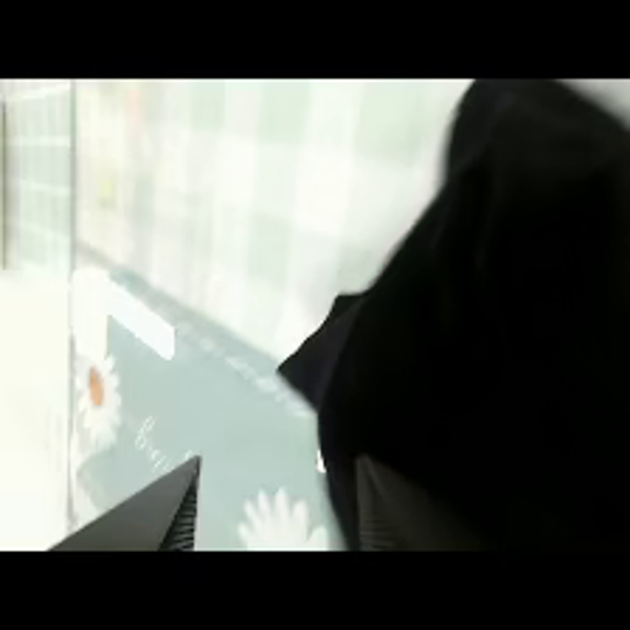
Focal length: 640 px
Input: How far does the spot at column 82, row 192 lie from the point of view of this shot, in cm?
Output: 59 cm, roughly.
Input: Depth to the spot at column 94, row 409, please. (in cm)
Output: Estimated at 64 cm.
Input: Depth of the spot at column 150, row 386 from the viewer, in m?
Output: 0.52 m or so.
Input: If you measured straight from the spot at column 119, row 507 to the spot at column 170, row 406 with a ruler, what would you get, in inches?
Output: Straight line: 13 in.
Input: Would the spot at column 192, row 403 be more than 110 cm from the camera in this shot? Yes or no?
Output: No
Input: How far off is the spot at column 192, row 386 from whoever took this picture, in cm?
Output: Approximately 45 cm.
